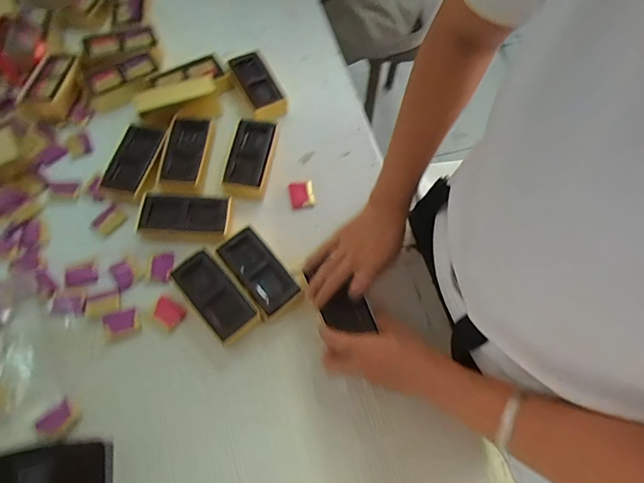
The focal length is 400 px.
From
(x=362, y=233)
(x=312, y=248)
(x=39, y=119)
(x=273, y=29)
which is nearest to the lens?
(x=362, y=233)

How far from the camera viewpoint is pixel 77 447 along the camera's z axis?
0.39m

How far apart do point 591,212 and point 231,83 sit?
1.702 feet

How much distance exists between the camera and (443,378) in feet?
1.23

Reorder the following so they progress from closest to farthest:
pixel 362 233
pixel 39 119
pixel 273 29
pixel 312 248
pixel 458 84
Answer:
pixel 458 84, pixel 362 233, pixel 312 248, pixel 39 119, pixel 273 29

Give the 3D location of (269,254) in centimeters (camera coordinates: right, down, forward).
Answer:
(-6.6, 1.7, 50.7)

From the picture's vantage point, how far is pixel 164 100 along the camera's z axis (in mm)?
565

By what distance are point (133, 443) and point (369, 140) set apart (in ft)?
1.61

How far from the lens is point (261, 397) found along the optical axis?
1.569ft

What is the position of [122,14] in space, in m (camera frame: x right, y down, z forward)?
(-0.343, -0.390, 0.696)

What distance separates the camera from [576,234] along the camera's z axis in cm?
25.3

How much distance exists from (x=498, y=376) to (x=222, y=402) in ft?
1.00

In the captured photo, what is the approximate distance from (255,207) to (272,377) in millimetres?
218

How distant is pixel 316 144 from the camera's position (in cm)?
59.6

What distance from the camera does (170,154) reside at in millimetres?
547

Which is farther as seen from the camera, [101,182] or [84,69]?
[84,69]

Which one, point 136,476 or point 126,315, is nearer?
point 136,476

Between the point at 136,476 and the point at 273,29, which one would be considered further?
the point at 273,29

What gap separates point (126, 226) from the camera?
0.54 m

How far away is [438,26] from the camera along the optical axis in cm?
39.2

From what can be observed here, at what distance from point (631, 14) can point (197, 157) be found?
49.8cm

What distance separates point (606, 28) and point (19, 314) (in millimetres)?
624

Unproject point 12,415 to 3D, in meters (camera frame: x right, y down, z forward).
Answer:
(-0.330, 0.186, 0.432)
